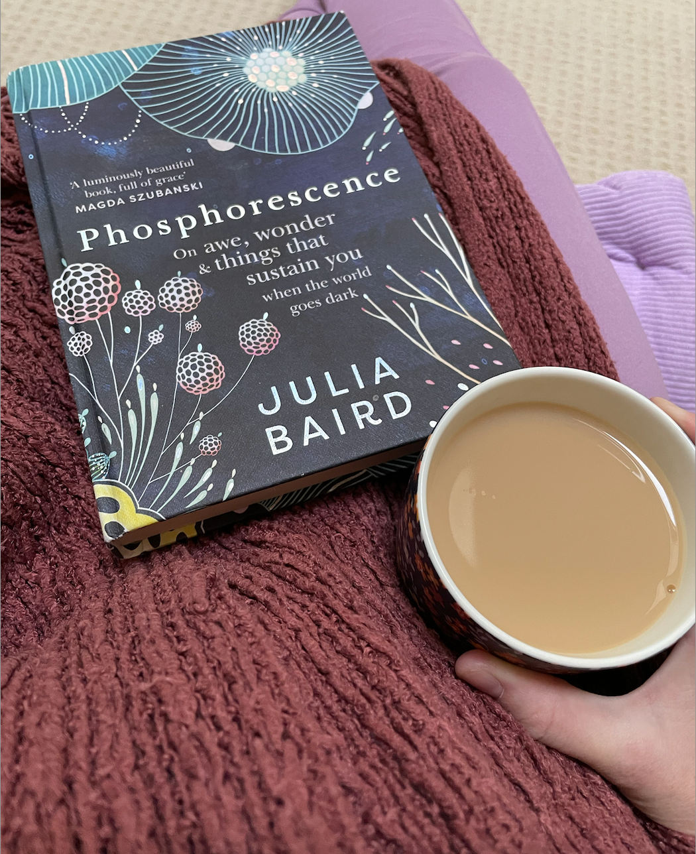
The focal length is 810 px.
the milky tea in mug distance to camera ... 25 cm
farther object (pixel 441,172 | the hardcover book) ... pixel 441,172
depth of pixel 461,199 ... 35 cm
depth at pixel 12,414 ... 30 cm
pixel 299,197 depth estimate ... 32 cm
Euclidean pixel 299,197–the milky tea in mug @ 555,526 ... 17 cm
